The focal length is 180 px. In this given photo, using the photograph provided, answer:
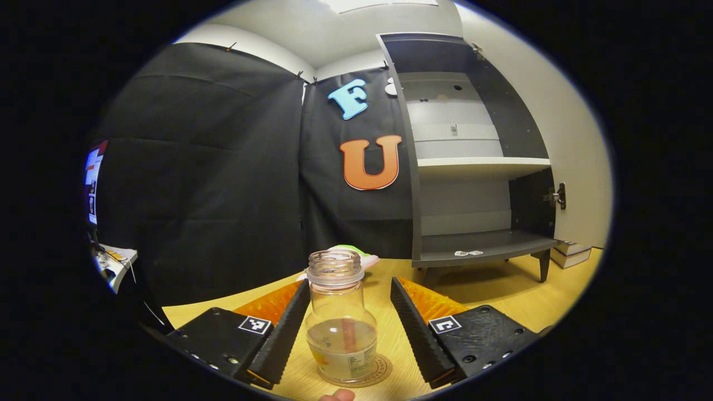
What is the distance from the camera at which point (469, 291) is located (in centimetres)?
30.2

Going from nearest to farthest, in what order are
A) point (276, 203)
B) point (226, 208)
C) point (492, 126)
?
point (492, 126) → point (226, 208) → point (276, 203)

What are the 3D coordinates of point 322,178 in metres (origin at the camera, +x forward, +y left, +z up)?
(0.822, 0.154, 0.120)

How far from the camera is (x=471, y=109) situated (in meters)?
0.466

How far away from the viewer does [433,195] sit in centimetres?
50.0

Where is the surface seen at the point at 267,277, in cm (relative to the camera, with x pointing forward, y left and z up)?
(70.2, 41.7, -41.0)

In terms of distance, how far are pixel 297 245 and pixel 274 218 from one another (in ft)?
0.620

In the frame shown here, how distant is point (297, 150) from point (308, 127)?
0.167 metres

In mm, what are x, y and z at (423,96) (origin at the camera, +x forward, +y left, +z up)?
(533, -261, 451)

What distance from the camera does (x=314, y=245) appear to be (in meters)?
0.834

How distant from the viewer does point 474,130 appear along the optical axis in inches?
18.35

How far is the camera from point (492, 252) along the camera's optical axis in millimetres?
242

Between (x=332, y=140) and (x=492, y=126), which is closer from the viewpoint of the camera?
(x=492, y=126)

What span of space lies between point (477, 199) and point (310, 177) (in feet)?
2.321

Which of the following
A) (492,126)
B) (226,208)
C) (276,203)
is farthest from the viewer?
(276,203)

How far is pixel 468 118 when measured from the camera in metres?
0.474

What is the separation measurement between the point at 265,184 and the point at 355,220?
444 mm

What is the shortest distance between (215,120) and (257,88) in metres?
0.311

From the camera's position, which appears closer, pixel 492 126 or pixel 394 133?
pixel 492 126

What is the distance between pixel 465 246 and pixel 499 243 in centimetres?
8.4

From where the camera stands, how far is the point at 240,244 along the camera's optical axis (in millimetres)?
643

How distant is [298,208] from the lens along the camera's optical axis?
82.5 cm

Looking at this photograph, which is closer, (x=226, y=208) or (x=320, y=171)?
(x=226, y=208)
